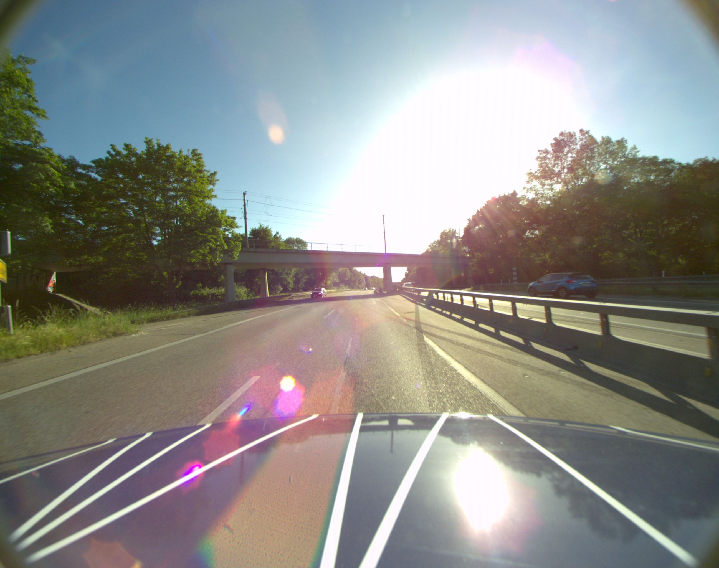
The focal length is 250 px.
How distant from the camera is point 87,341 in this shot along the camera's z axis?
752 cm

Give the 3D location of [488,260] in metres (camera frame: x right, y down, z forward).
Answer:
(23.75, -4.83, 46.95)

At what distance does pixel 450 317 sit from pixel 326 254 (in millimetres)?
27041

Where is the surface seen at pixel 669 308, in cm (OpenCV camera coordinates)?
(1190, 85, 974)

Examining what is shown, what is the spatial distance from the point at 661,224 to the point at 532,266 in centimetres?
1428

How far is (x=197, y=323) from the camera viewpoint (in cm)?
1287

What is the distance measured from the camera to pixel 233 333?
9.26 metres

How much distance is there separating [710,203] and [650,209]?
4179 mm

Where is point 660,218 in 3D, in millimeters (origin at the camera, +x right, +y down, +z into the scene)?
(31958, -7250, 26922)

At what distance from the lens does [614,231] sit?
31931 mm

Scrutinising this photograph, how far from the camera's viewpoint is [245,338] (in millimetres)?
8424

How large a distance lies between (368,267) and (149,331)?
4028 cm

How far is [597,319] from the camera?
4.17 m

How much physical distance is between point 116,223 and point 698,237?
175 ft

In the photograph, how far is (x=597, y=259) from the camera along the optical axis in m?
34.3

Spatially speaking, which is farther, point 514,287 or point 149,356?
point 514,287

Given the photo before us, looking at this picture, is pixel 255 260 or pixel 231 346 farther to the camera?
pixel 255 260

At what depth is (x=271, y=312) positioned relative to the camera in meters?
16.8

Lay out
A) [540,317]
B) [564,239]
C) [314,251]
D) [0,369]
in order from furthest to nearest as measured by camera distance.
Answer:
[564,239] → [314,251] → [540,317] → [0,369]

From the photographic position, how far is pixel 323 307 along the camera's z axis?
18844mm

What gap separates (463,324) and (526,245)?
40.1 m

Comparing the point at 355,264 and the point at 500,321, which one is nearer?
the point at 500,321

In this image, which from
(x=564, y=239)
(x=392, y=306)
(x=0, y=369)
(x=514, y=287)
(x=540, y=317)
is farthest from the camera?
(x=564, y=239)
